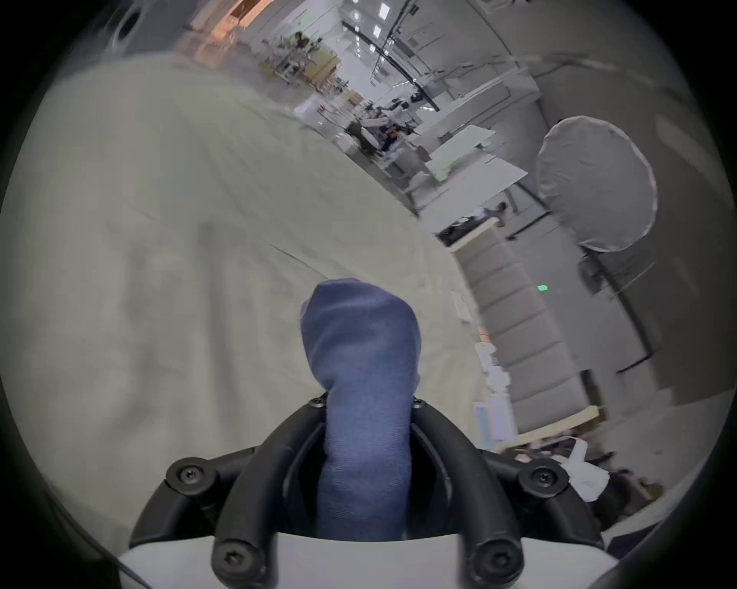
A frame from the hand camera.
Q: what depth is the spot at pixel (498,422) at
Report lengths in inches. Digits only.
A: 22.5
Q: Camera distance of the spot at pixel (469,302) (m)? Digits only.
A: 0.959
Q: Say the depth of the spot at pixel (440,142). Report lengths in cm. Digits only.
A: 464.0
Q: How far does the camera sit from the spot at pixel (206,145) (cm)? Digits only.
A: 27.5
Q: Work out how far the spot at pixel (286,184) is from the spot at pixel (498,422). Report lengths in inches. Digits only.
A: 36.1
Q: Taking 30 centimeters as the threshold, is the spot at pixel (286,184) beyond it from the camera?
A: yes
